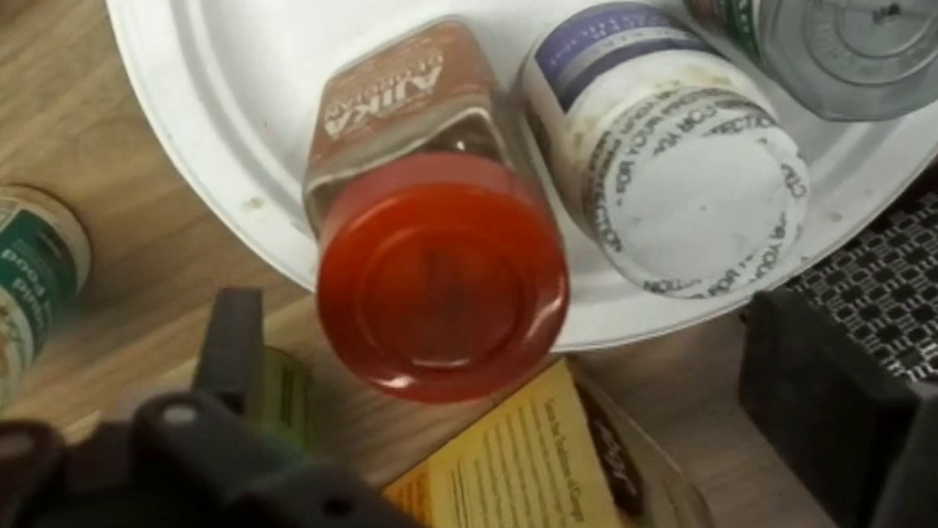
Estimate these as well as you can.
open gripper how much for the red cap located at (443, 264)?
Best guess: 40 millimeters.

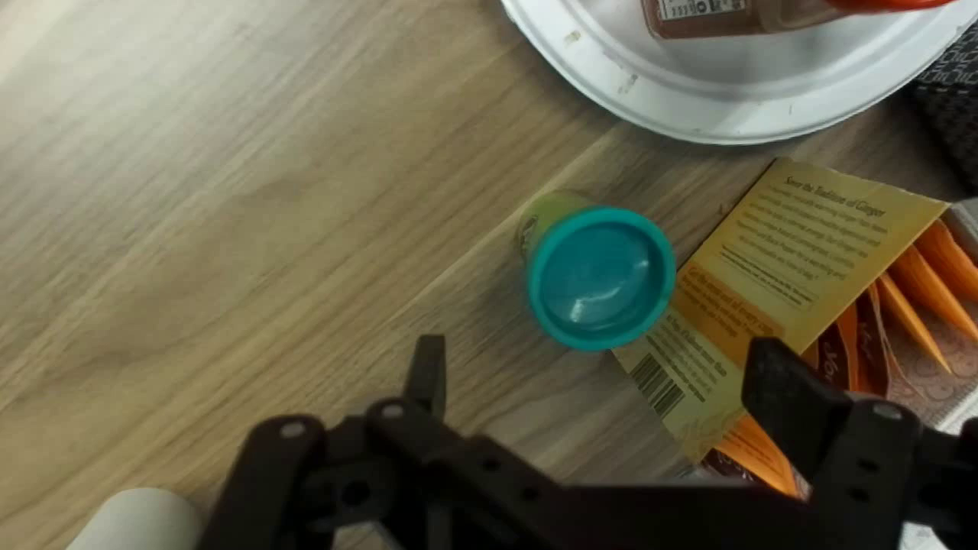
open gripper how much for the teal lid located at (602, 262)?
Best guess: 51 millimeters.

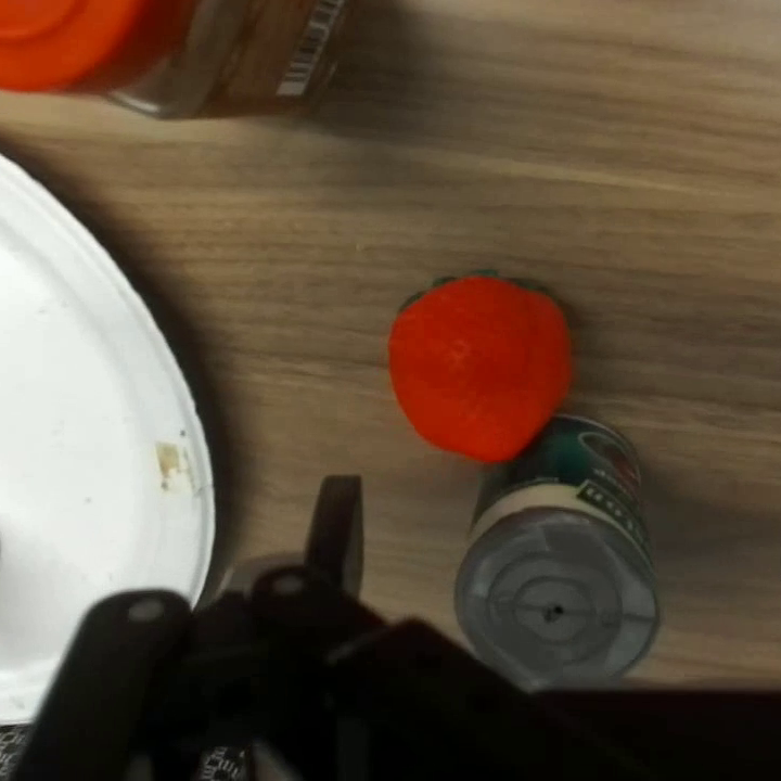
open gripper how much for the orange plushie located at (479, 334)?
Best guess: 44 millimeters.

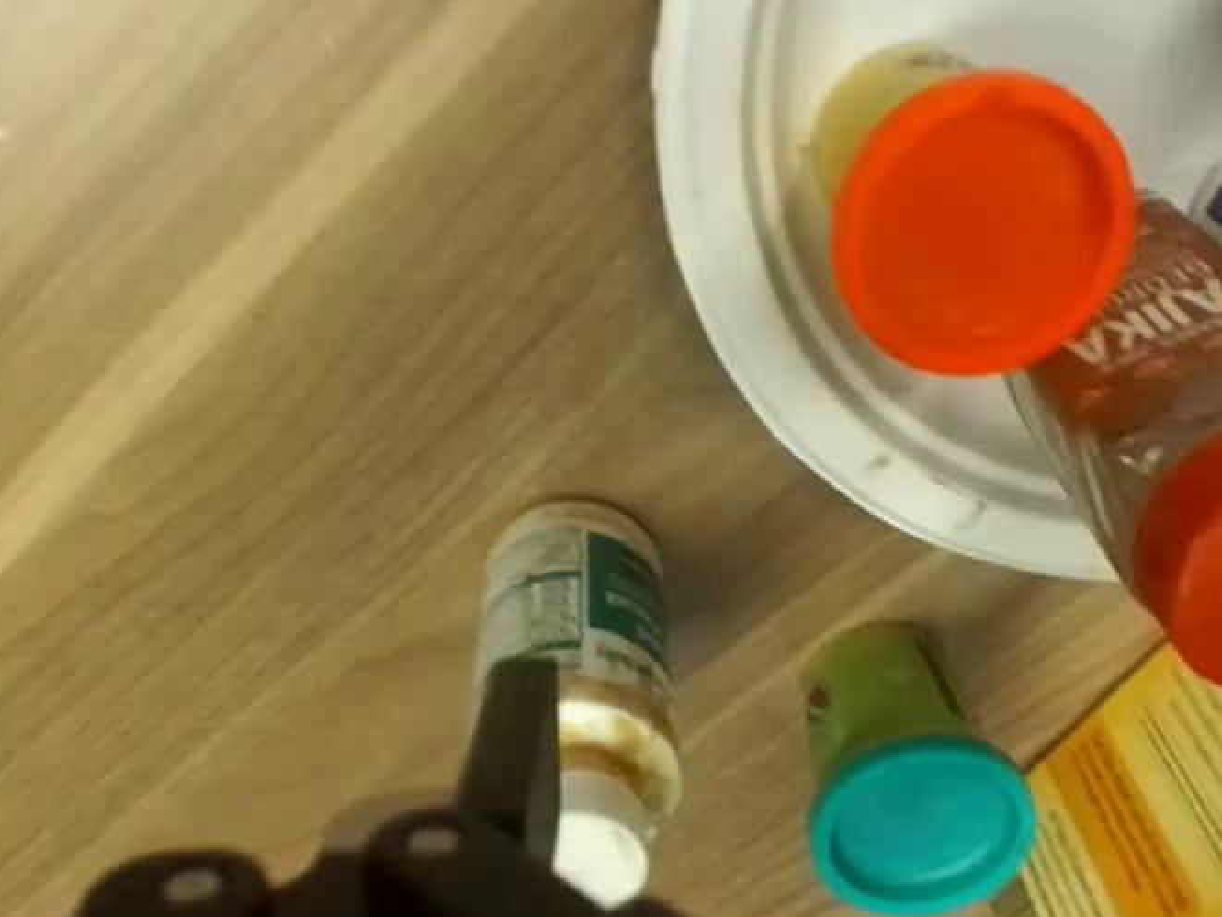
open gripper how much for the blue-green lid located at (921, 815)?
Best guess: 50 millimeters.

